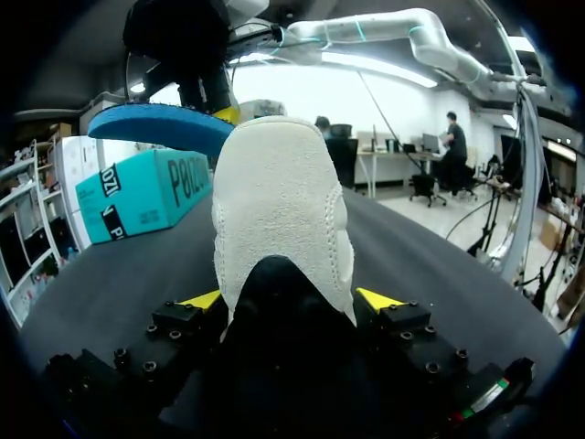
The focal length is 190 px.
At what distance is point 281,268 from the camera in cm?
7.7

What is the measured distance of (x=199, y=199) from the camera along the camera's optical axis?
20.03 inches

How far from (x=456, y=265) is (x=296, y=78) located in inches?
138.39

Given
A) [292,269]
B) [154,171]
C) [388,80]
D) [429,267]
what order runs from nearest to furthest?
[292,269] → [429,267] → [154,171] → [388,80]

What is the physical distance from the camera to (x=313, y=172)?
82 millimetres

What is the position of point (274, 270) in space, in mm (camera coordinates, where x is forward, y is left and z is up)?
(77, 7, -19)

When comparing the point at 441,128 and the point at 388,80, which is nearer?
the point at 388,80

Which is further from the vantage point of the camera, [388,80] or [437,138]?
[437,138]

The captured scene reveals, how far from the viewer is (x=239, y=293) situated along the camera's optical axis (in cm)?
7.9

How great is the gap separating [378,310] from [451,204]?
352.3 centimetres

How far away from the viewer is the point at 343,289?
8.0 cm

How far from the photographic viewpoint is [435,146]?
3284 mm

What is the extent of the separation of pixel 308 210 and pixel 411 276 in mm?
132

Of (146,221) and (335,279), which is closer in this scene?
(335,279)

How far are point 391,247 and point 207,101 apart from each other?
0.762ft

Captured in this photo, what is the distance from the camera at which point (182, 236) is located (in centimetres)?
28.1

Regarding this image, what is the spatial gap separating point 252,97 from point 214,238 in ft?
10.469

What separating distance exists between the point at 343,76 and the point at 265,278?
3.868 m

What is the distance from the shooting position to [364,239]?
8.75 inches

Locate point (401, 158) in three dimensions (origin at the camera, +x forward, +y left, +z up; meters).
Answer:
(3.249, -2.167, 1.311)

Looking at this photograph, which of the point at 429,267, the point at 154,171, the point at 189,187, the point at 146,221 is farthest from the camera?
the point at 189,187

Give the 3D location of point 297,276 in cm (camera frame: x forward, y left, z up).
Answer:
(7.7, -0.2, -2.1)

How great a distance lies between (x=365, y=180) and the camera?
132.32 inches
